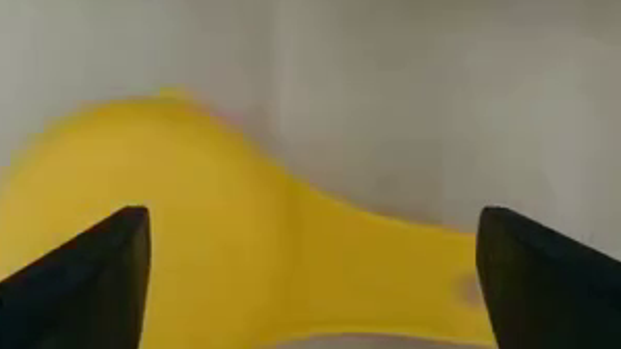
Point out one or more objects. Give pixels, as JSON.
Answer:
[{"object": "yellow measuring cup", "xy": [150, 277]}]

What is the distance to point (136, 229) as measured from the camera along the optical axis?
95 mm

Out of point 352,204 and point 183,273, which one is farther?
point 352,204

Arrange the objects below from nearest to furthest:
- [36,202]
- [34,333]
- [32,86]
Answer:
[34,333], [36,202], [32,86]

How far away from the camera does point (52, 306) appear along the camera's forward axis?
0.070 meters

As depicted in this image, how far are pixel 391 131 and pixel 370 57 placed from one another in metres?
0.023

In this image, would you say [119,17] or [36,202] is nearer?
[36,202]

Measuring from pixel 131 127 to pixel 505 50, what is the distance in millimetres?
120

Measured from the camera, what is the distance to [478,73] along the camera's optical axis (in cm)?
20.7

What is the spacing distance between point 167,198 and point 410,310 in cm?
8.1

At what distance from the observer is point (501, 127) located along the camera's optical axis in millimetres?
208

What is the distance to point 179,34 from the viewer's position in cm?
19.8

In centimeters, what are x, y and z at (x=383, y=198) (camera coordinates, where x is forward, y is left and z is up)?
(20.3, -2.1, -0.7)

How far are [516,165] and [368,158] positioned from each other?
0.044m

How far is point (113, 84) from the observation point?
195 millimetres

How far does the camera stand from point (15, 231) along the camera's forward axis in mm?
141

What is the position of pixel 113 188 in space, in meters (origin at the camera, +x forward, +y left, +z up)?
(0.144, 0.043, -0.003)

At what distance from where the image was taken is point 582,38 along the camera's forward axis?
211 mm
